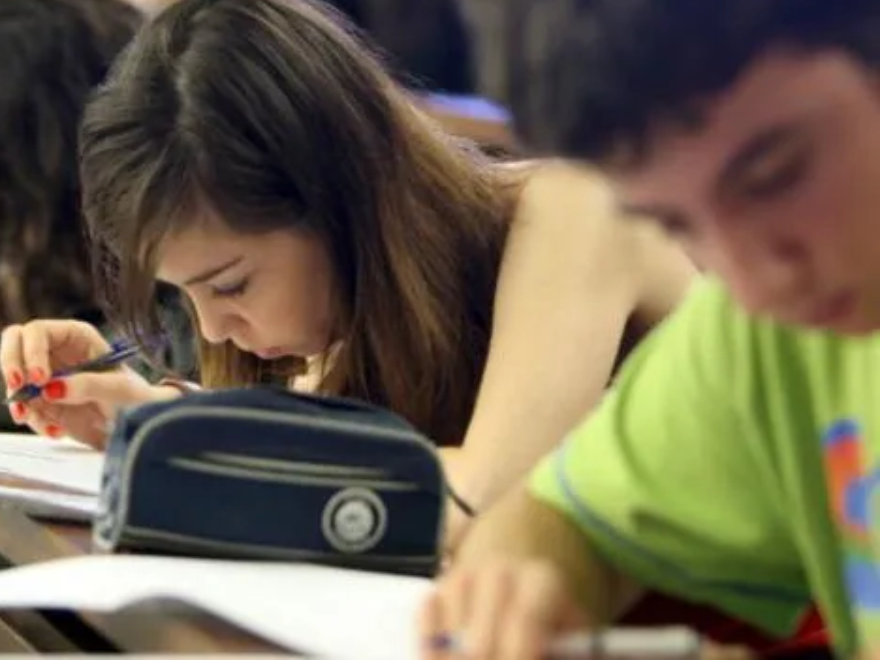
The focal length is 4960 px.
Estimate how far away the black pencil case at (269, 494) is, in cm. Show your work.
Edge pixels: (104, 463), (444, 489)
True size ≈ 19.1 cm
Size in pixels = √((444 − 104)² + (489 − 463)²) = 341 px
Depth = focal length × true size ÷ size in pixels = 4960 × 19.1 ÷ 341 = 277.8 cm
